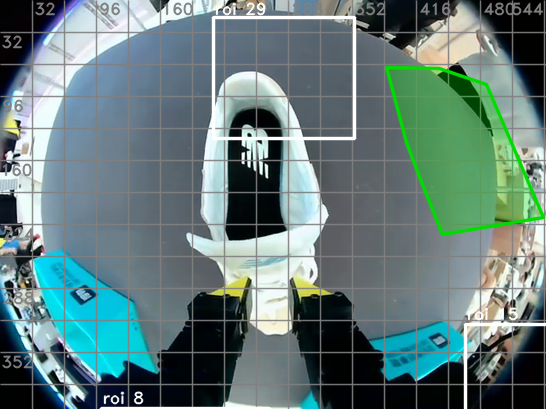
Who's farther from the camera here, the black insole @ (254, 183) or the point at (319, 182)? the point at (319, 182)
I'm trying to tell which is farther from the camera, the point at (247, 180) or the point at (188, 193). the point at (188, 193)
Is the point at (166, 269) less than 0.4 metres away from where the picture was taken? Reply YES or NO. YES
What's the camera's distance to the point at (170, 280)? around 0.238 metres
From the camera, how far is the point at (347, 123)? around 0.222 metres
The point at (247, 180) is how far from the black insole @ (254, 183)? around 0.009 metres
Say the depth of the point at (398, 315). around 0.244 metres
